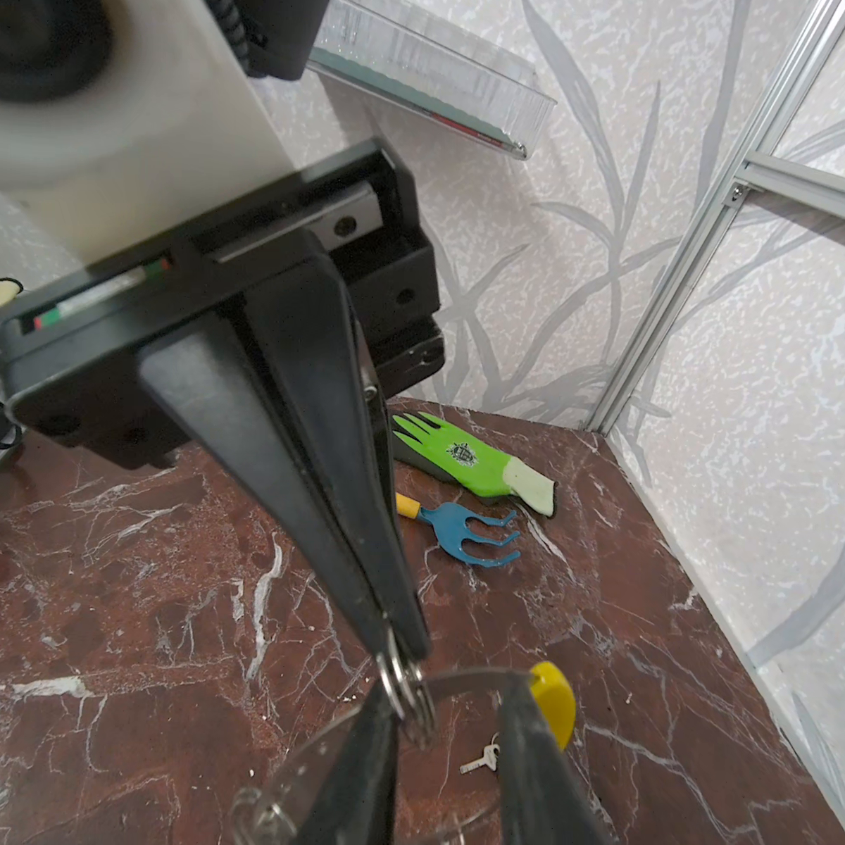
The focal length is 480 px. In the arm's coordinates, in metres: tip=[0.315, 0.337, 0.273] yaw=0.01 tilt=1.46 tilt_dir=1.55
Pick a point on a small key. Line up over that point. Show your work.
Small key: pixel (486, 758)
Spot straight below the gripper: below the picture
Gap right in the picture ≈ 0.120 m
Gap up in the picture ≈ 0.112 m
Picture right, in the arm's axes = (cos(yaw), sin(yaw)) = (cos(0.01), sin(0.01)) = (1.000, 0.010)
Picture up, in the arm's axes = (-sin(yaw), cos(yaw)) = (-0.010, 1.000)
Move = gap right * picture right + gap up * picture up = 0.120 * (1.000, 0.010) + 0.112 * (-0.010, 1.000) = (0.119, 0.113) m
Target = tip + move = (0.315, 0.337) + (0.119, 0.113) = (0.434, 0.450) m
Length of the move = sqrt(0.119^2 + 0.113^2) = 0.164 m
Lined up already (within 0.02 m)? 0.164 >= 0.02, so no
